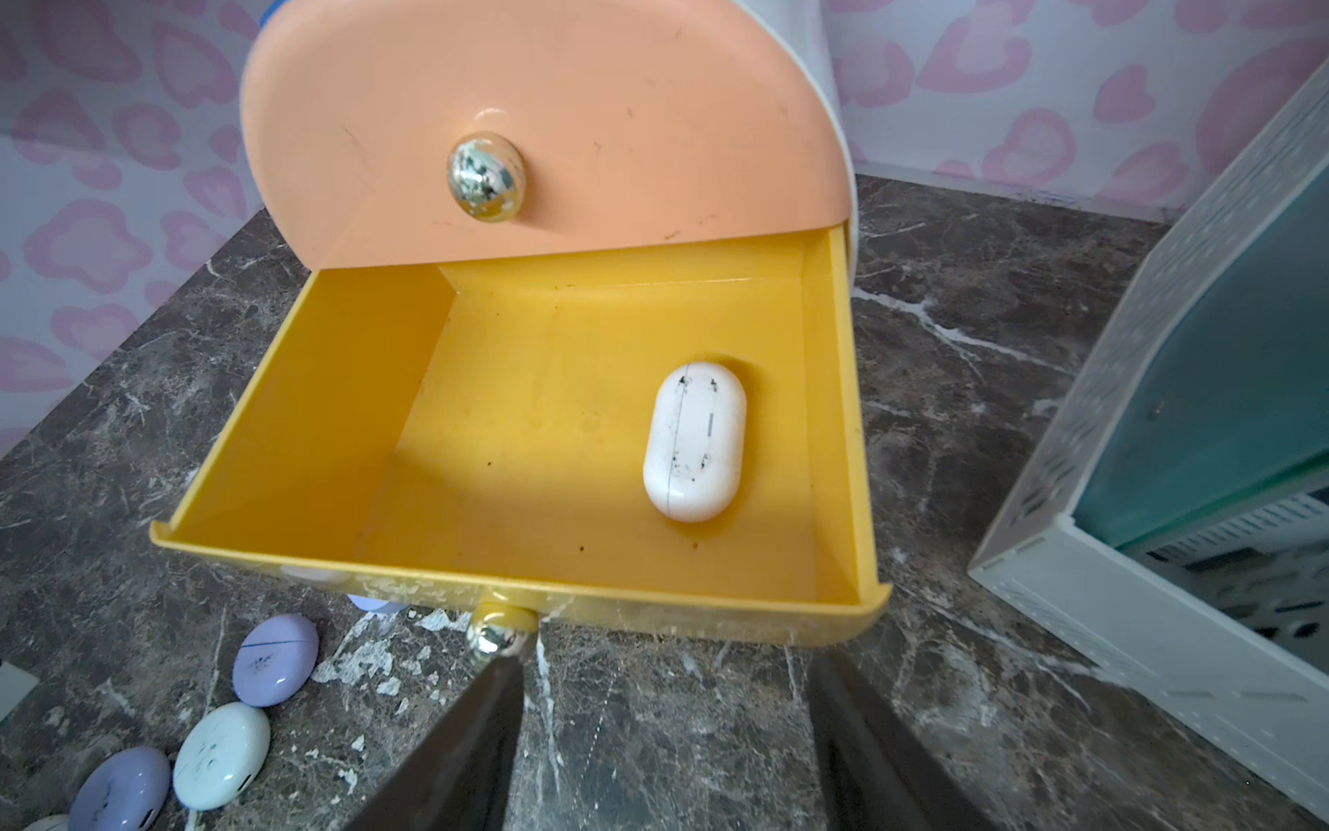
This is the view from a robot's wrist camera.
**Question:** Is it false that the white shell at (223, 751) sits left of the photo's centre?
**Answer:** No

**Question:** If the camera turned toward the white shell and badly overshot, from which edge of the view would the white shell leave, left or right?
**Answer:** Right

